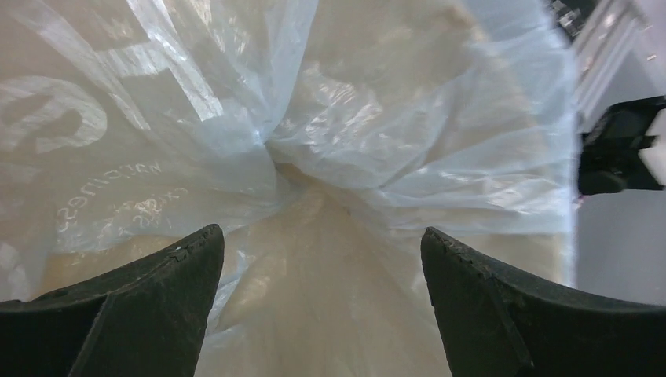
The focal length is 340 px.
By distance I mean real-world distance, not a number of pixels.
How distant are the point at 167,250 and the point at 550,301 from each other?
0.342 feet

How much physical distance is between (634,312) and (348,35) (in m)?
0.217

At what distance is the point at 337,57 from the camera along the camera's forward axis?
0.226m

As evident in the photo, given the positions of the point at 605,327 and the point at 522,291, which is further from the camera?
the point at 522,291

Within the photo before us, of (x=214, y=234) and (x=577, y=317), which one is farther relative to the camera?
(x=214, y=234)

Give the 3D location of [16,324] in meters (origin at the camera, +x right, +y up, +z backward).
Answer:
(-0.046, -0.020, -0.050)

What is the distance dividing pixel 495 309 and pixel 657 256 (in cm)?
73.9

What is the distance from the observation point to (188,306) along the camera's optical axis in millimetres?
110

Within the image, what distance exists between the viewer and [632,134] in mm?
323

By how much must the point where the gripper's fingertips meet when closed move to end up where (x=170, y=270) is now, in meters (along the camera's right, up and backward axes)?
(-0.043, -0.005, 0.052)

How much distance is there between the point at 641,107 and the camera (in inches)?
13.04

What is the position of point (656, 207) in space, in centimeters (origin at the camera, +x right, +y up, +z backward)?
(56.3, -2.7, -57.2)

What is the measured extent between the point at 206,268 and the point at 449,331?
8.9 centimetres

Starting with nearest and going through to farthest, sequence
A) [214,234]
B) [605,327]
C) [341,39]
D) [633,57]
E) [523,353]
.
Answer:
[605,327] < [523,353] < [214,234] < [341,39] < [633,57]

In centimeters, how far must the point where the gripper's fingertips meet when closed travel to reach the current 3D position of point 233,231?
11.2

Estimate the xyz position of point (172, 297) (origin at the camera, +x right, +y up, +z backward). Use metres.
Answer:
(-0.045, -0.031, -0.099)

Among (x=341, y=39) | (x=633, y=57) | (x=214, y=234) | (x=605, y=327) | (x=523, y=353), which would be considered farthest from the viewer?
(x=633, y=57)

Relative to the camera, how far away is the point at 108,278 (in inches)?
3.43

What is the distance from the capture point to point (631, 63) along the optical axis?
51.3 centimetres

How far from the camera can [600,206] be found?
52.0 cm

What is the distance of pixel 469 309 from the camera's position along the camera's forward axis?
9.9 cm

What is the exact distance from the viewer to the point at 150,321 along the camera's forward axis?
3.40 inches

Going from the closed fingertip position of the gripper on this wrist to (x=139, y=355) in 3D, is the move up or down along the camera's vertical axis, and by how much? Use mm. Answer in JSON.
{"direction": "down", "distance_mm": 22}

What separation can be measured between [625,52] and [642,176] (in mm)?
298

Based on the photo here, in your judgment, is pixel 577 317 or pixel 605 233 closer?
pixel 577 317

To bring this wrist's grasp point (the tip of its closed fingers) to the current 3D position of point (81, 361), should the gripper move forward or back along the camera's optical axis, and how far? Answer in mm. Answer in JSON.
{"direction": "back", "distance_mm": 87}

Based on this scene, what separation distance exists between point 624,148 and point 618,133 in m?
0.020
